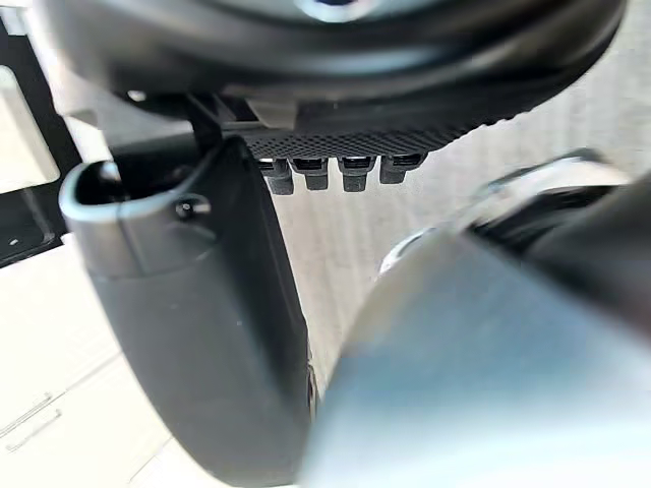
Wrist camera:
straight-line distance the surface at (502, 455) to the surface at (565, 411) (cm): 2
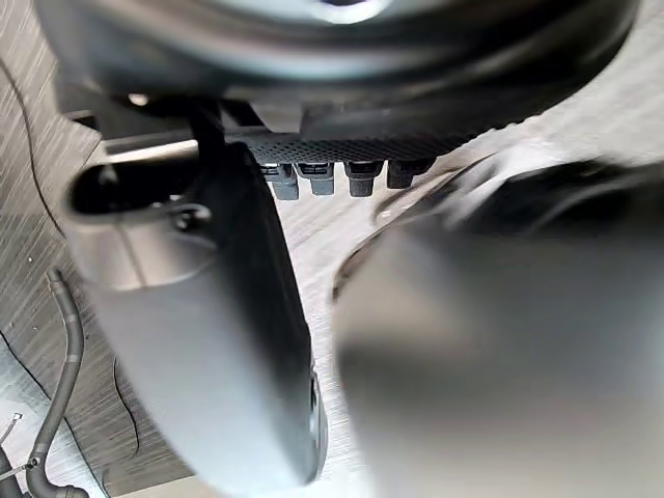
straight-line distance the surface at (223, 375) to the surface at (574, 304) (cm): 13
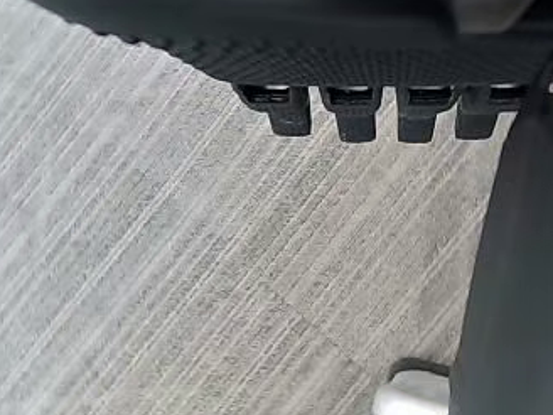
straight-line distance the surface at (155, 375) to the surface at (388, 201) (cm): 38
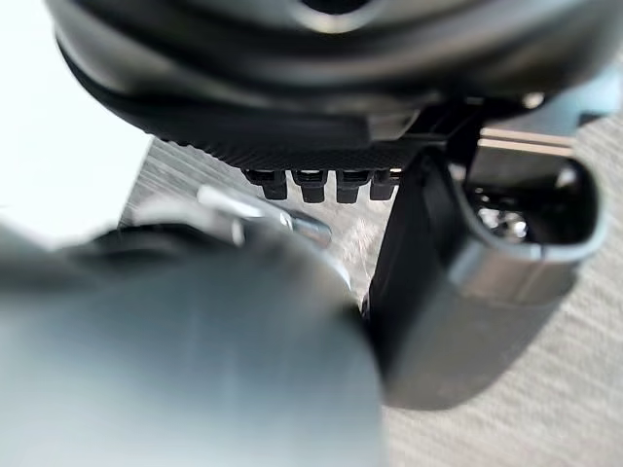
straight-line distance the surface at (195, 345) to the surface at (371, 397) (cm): 4
